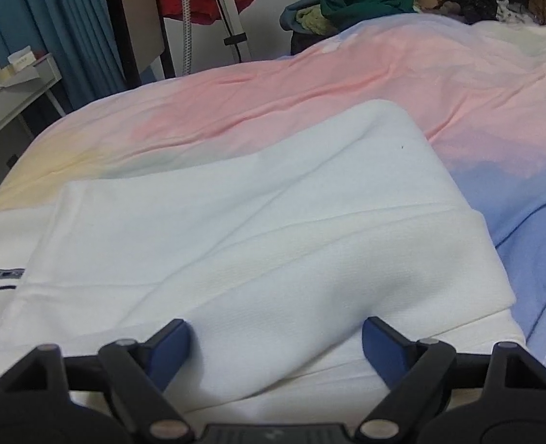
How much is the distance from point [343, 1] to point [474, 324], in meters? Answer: about 1.265 meters
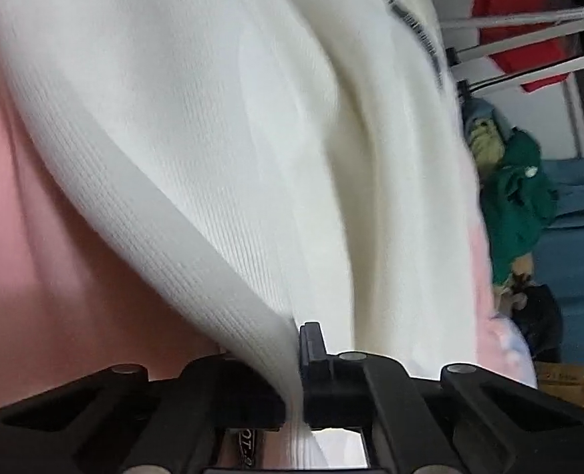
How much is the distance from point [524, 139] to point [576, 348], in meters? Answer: about 0.998 meters
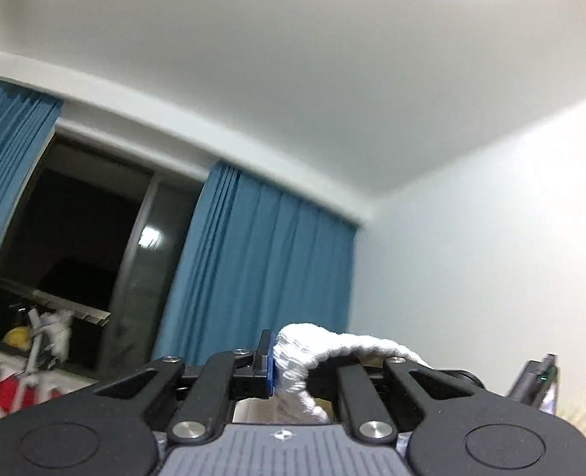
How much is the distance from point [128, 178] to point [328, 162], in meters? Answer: about 1.437 meters
